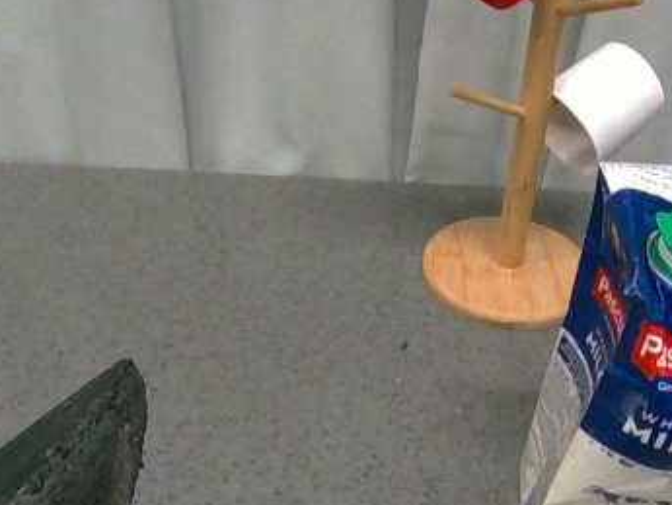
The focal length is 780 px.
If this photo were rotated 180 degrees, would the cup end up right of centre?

No.

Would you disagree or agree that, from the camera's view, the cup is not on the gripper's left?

Agree.

